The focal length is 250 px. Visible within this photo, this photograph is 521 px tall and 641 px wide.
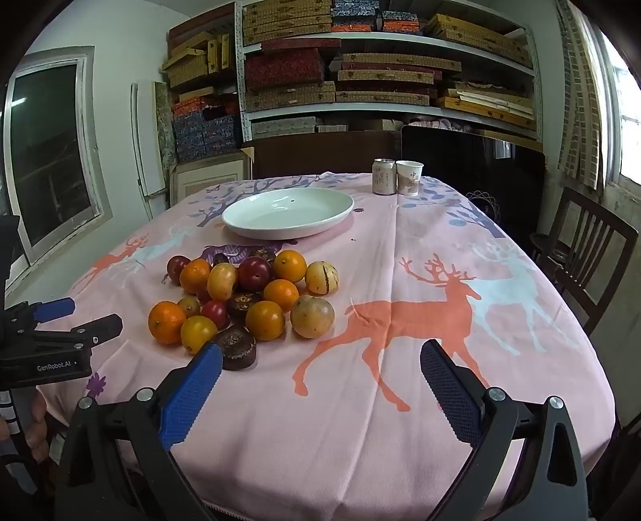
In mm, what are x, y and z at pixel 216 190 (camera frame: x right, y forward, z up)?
(-370, 774, 291)

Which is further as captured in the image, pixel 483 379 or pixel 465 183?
pixel 465 183

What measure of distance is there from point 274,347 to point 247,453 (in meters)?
0.105

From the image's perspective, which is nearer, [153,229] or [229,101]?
[153,229]

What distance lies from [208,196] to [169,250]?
1.267ft

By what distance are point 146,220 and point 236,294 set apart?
154.4cm

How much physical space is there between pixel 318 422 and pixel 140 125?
1792 millimetres

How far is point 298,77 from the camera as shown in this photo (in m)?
0.999

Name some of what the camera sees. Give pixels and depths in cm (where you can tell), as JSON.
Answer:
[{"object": "dark brown fruit", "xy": [236, 346], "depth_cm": 19.4}, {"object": "paper cup", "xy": [410, 176], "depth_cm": 55.1}, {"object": "can", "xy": [383, 176], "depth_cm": 57.2}, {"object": "wooden chair", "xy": [585, 256]}]

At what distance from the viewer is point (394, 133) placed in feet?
3.799

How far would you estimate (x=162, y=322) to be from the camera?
201 mm

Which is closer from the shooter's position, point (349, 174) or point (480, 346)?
point (480, 346)

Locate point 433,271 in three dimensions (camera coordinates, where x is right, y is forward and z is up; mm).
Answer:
(145, 300, 2)

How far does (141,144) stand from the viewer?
1101 millimetres

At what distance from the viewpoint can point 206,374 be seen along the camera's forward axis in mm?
89

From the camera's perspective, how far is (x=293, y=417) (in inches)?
5.91

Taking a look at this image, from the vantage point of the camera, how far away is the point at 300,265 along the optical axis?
10.42 inches

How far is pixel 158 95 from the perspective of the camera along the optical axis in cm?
106.8
